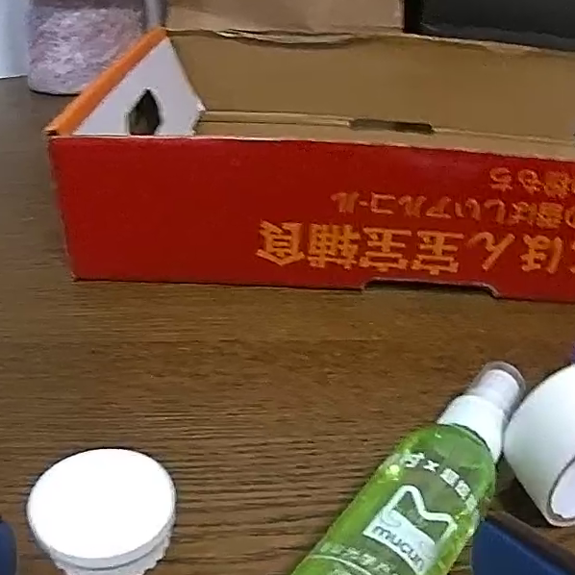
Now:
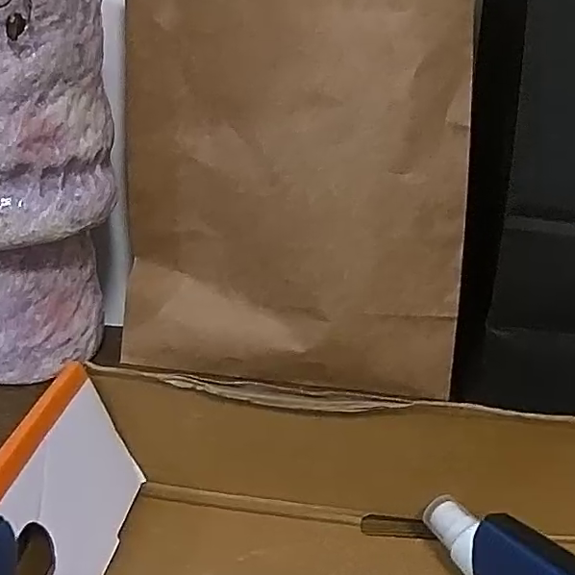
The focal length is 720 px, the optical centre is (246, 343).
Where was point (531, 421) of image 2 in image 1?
[450, 45]
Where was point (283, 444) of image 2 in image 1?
[294, 71]
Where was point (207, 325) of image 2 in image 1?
hidden
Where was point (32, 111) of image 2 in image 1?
out of view
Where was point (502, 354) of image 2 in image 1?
hidden
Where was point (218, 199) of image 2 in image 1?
out of view
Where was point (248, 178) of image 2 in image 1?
out of view
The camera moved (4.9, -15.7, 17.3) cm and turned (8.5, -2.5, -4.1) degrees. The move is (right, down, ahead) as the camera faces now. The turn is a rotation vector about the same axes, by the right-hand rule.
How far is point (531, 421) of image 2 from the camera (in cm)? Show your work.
Match in image 1: (450, 45)
Lens distortion: too large to triangulate
Estimated depth: about 28.9 cm
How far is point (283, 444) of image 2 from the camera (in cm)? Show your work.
Match in image 1: (294, 71)
Lens distortion: too large to triangulate
Estimated depth: about 31.6 cm
